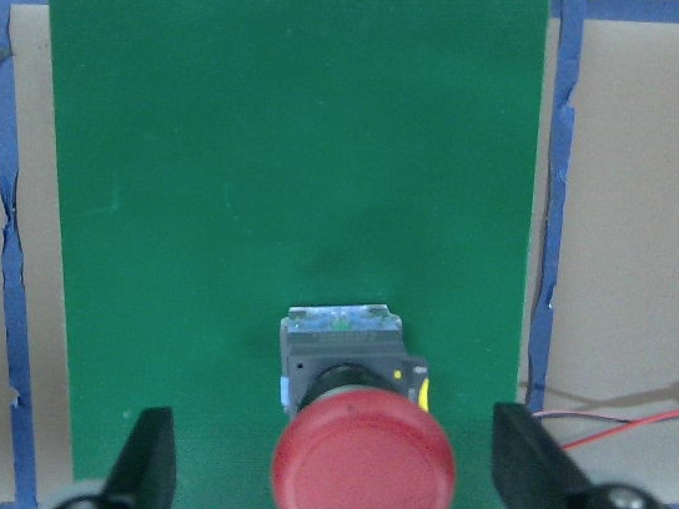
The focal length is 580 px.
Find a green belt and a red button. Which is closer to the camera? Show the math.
Green belt: pixel (296, 140), depth ~ 18.2 cm
Red button: pixel (363, 465), depth ~ 14.0 cm
Compare the depths: 14.0 < 18.2
Closer to the camera: red button
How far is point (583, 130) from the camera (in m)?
0.249
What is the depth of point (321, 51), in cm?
17.8
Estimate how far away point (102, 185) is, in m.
0.180
